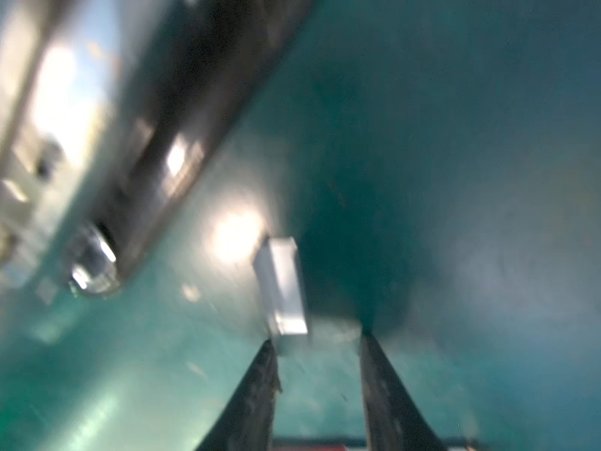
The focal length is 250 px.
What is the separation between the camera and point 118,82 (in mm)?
62

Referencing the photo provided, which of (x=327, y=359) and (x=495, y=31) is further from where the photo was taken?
(x=327, y=359)

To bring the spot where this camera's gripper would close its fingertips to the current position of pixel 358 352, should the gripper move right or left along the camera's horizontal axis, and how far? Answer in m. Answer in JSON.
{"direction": "right", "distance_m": 0.018}

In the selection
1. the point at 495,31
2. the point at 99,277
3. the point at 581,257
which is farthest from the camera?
the point at 99,277

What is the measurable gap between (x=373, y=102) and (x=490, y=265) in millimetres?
59

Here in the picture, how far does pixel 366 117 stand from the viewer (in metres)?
0.06

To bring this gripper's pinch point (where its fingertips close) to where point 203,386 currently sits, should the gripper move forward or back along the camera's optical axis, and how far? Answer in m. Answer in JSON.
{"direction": "forward", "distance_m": 0.019}

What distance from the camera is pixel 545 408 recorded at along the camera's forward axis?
0.333ft

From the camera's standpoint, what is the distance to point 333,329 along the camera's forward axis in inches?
3.71

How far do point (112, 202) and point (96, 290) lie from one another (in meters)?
0.04

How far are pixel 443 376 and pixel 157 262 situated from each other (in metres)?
0.11

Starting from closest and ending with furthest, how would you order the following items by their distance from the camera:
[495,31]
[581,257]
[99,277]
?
[495,31]
[581,257]
[99,277]

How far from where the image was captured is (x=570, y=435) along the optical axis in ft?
0.35

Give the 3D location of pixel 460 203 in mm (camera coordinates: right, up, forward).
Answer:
(45, 6, 68)

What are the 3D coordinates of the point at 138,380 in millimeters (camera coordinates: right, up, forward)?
(-70, -63, 120)

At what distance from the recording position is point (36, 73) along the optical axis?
0.206 feet

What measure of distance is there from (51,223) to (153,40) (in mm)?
65

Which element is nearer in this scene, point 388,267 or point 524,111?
point 524,111

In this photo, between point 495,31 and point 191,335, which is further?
point 191,335

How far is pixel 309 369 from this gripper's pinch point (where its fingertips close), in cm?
1.2

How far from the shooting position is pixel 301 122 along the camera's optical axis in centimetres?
6.3

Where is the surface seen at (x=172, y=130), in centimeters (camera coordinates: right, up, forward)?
(-3.3, 2.3, 6.6)

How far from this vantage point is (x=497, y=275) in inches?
3.03

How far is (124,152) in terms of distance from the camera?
0.07 m

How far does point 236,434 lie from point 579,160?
0.11 metres

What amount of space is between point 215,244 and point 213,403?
0.08 m

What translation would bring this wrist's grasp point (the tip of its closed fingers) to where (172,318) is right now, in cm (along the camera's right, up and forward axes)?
(-5.2, 1.1, 0.2)
